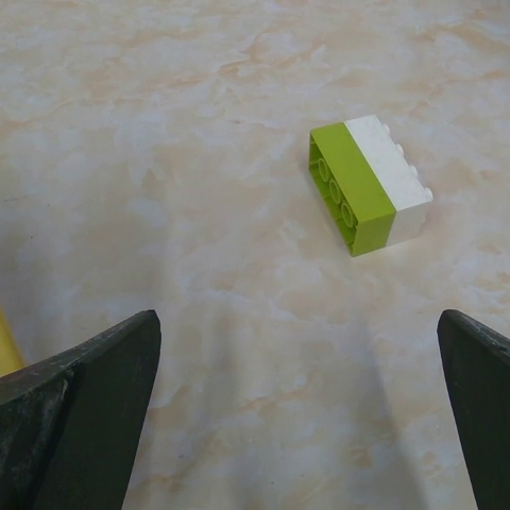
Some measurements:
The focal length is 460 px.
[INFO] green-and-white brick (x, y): column 368, row 186
